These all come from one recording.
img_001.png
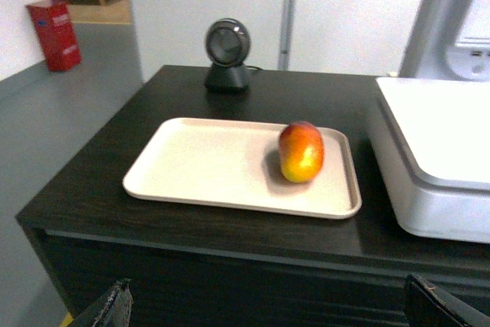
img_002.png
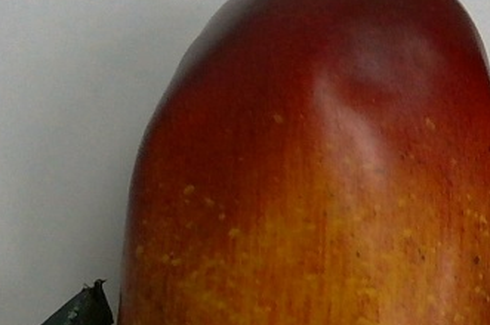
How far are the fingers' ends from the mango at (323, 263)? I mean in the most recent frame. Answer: Looks like 35 mm.
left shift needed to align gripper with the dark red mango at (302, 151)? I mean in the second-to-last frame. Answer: no
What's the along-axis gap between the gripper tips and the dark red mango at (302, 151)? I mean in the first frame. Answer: Roughly 334 mm.
